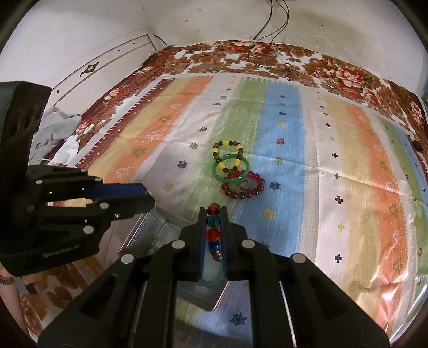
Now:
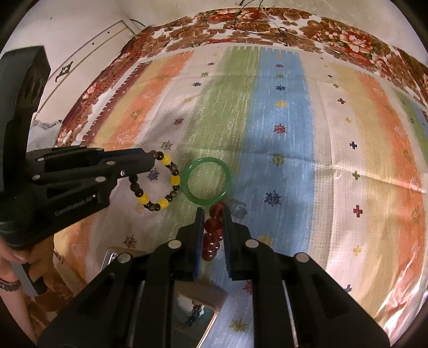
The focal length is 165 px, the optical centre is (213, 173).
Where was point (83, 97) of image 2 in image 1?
[106, 98]
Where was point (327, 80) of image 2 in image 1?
[318, 109]
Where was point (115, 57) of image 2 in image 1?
[137, 68]
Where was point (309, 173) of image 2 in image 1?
[300, 171]
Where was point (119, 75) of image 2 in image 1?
[143, 85]
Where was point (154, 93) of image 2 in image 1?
[180, 105]
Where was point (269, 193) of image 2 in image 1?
[272, 182]
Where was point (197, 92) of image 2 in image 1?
[218, 110]
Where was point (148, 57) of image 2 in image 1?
[171, 75]
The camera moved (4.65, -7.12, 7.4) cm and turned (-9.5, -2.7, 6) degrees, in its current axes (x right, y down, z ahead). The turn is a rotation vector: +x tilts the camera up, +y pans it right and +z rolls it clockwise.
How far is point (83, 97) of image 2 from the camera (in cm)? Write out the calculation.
In image 1: (106, 98)
Lens distortion: too large to triangulate
Estimated depth ~ 53.2 cm
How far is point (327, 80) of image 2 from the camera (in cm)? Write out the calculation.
In image 1: (318, 109)
Lens distortion: too large to triangulate
Estimated depth ~ 28.4 cm
